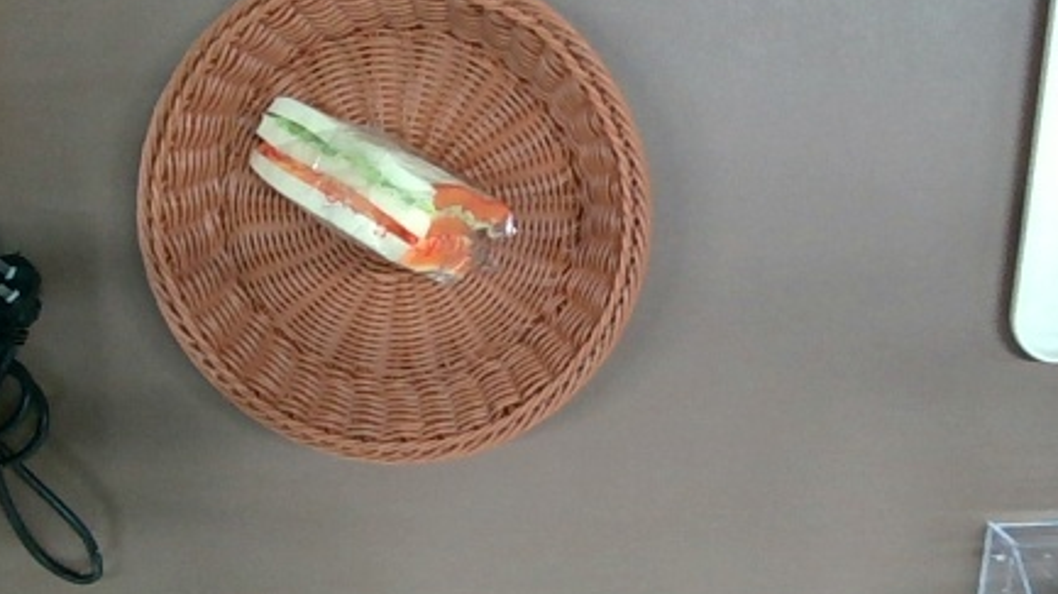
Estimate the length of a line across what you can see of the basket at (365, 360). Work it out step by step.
True span ≈ 29.0 cm
Edges: (140, 207), (648, 207)
Span in pixels = 648 - 140 = 508 px
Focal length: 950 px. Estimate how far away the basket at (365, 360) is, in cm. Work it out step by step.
Distance = focal length * true span / span in pixels = 950 * 29.0 / 508 = 54.2 cm
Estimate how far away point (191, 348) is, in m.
0.559
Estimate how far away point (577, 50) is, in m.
0.523
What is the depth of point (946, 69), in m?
0.579
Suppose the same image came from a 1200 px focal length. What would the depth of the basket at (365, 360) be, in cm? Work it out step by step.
Distance = focal length * true span / span in pixels = 1200 * 29.0 / 508 = 68.5 cm
